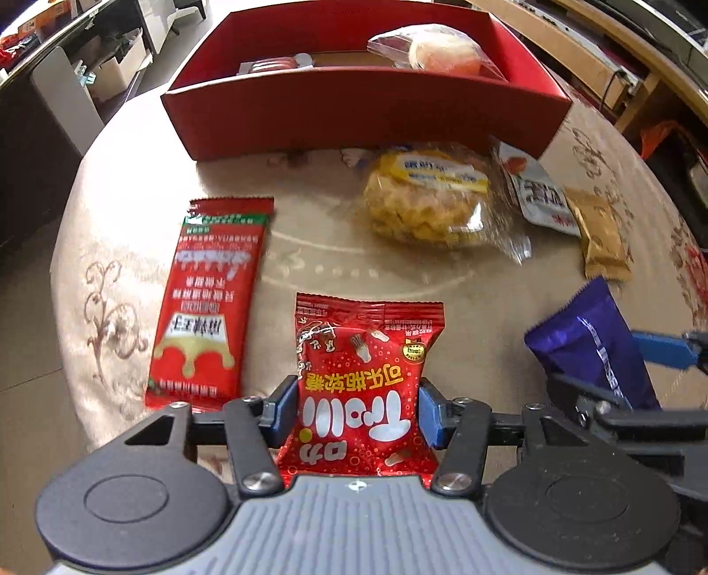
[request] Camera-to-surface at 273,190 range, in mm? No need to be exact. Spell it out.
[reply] two hundred millimetres
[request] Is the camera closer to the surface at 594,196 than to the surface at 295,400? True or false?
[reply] false
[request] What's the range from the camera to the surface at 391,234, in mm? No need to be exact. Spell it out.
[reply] one hundred seventy-four millimetres
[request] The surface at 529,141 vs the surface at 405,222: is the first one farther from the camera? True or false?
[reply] true
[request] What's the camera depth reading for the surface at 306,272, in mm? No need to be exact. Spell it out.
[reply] one hundred eighty millimetres
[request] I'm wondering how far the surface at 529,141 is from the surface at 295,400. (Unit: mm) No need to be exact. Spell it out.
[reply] two hundred thirty-one millimetres
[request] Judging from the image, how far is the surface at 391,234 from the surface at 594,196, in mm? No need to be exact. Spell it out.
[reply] one hundred eighty-one millimetres
